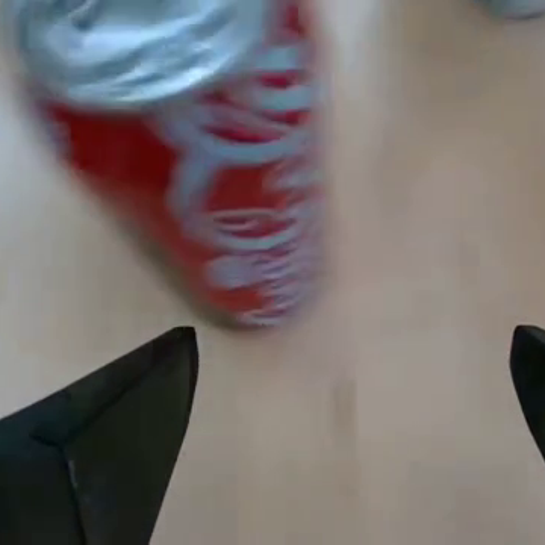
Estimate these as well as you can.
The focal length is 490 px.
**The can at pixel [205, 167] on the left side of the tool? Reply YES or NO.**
YES

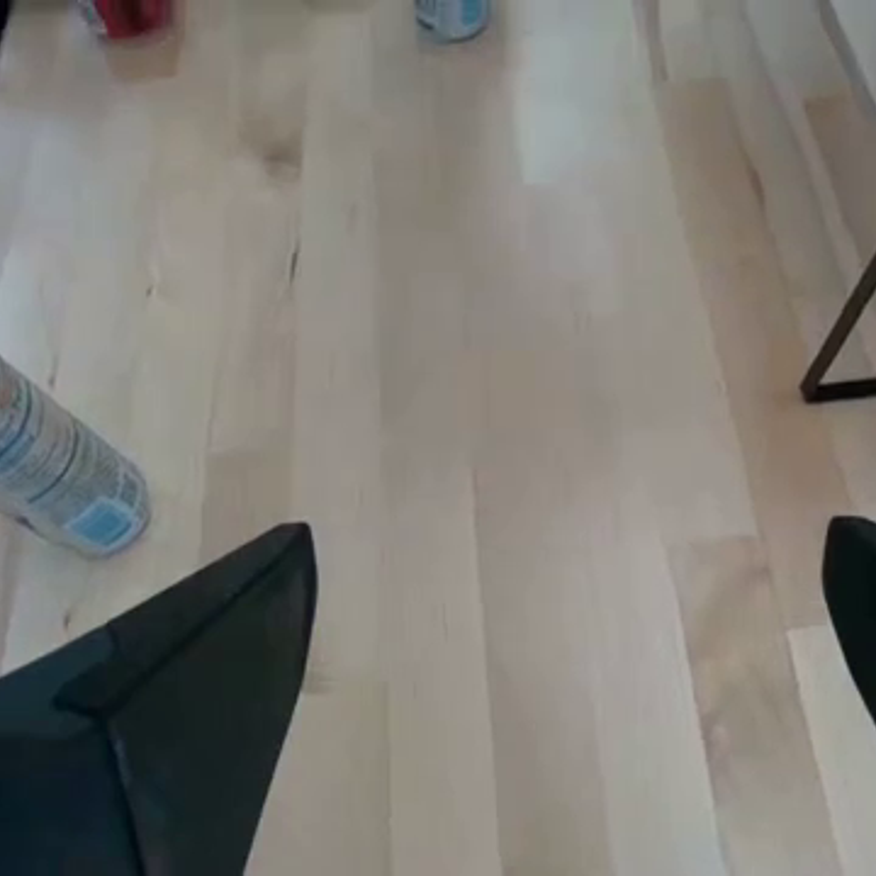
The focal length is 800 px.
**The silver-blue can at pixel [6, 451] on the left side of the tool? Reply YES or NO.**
YES

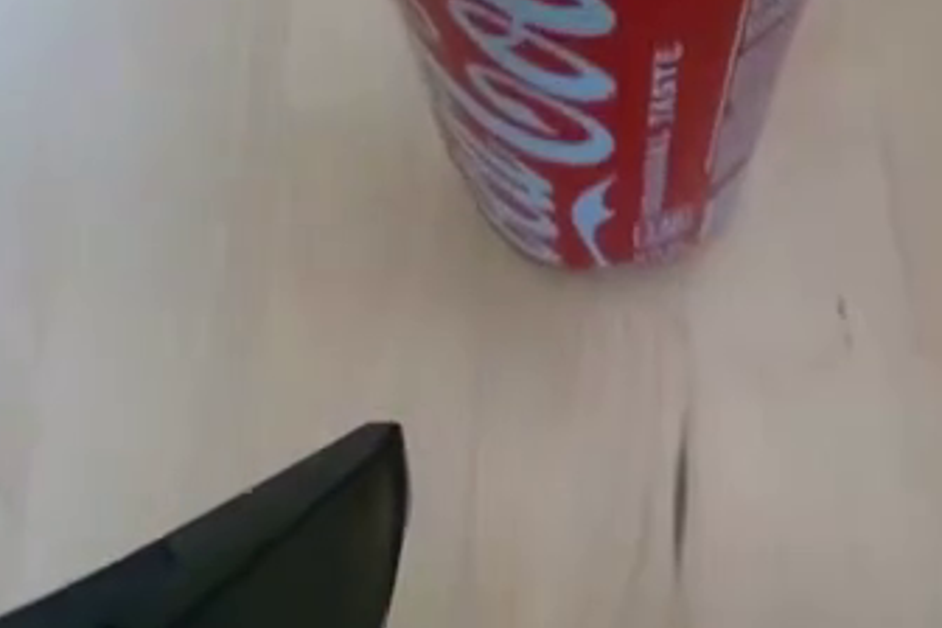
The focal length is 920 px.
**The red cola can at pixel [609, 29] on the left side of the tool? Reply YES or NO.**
YES

